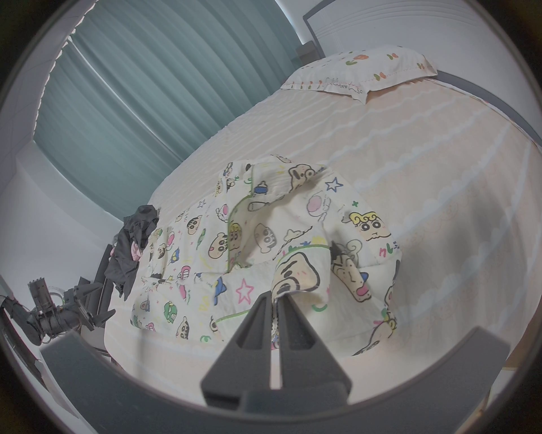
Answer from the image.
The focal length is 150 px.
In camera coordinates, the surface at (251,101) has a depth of 45.1 inches.
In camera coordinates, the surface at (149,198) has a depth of 64.2 inches.
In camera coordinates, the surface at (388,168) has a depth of 6.4 inches.
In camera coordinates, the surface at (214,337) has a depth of 6.0 inches.
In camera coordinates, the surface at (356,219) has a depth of 6.1 inches.
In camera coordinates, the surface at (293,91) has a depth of 24.2 inches.
